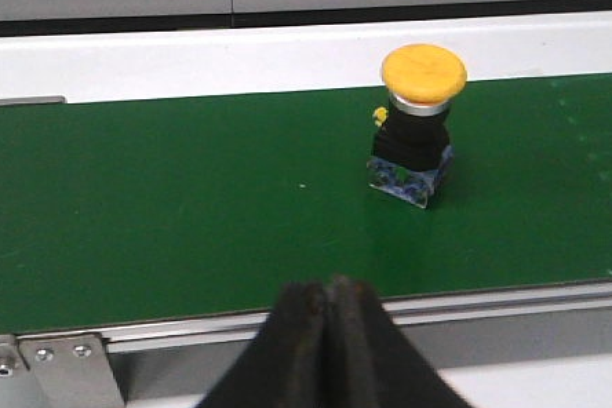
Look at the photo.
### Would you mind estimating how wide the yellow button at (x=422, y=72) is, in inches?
approximately 1.4 in

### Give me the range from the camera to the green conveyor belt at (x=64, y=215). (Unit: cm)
approximately 33.2 cm

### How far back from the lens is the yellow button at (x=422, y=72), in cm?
approximately 29.7 cm

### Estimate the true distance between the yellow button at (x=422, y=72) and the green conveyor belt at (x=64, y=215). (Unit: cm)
approximately 18.6 cm

